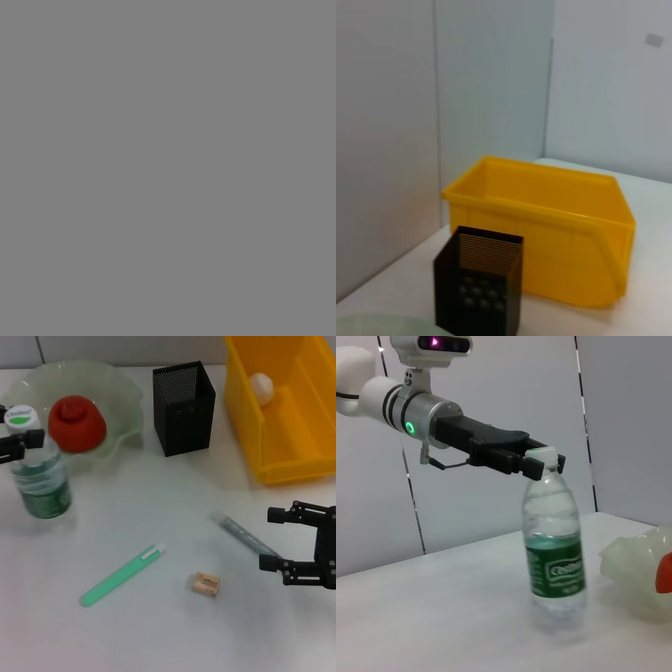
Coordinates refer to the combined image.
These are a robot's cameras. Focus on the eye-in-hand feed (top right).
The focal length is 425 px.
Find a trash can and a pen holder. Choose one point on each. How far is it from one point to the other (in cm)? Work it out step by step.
Trash can: at (541, 231), depth ≈ 47.6 cm
Pen holder: at (482, 293), depth ≈ 38.8 cm
Offset across the image ≈ 8.0 cm
Depth offset = 47.6 − 38.8 = 8.8 cm
Distance = √(offset across the image² + depth offset²) = √(8.0² + 8.8²) = 11.9 cm
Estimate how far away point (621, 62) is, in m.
0.86
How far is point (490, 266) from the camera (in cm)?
45.6
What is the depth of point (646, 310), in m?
0.50
